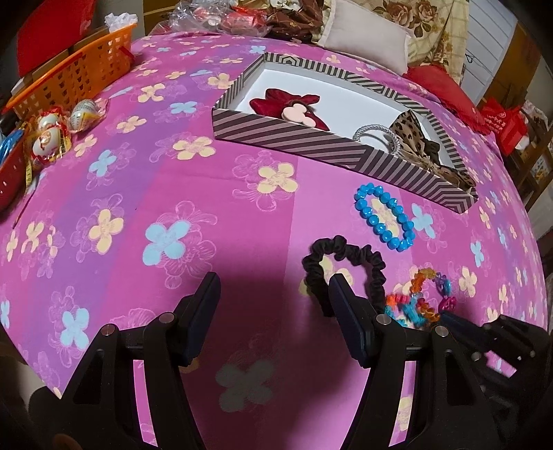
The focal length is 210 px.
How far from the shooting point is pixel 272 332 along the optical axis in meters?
0.124

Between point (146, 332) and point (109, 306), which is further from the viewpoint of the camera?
point (109, 306)

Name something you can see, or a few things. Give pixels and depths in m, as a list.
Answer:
- striped box (287, 137): 0.183 m

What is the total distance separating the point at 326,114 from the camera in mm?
248

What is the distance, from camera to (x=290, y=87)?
0.276 m

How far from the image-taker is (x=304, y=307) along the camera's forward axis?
5.29 inches

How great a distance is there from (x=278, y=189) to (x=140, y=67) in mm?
462

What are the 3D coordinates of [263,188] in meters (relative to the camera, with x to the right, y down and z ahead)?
(-0.008, -0.032, 0.177)

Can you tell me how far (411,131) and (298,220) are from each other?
19.9cm

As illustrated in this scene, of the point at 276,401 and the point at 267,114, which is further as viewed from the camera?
the point at 267,114

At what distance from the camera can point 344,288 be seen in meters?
0.100

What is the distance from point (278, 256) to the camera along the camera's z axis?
15.0cm

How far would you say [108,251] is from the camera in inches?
5.15

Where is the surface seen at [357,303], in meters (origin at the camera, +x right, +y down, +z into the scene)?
(0.038, 0.035, 0.087)

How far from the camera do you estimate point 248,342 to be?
11.9 centimetres

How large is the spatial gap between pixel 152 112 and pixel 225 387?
0.303 m

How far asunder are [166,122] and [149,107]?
0.197 feet

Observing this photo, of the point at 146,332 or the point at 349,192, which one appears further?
the point at 349,192
